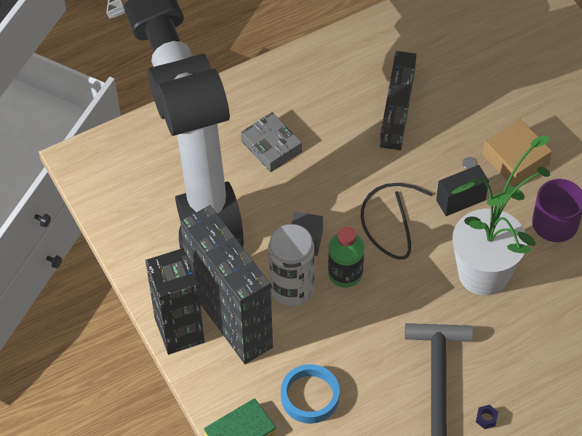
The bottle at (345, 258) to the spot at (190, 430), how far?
2.8 feet
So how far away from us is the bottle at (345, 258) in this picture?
9.1 feet
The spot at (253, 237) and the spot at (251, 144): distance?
0.6 feet
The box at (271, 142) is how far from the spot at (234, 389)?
1.6 feet
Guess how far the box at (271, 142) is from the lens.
9.7 feet
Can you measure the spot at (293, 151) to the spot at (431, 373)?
1.6 feet
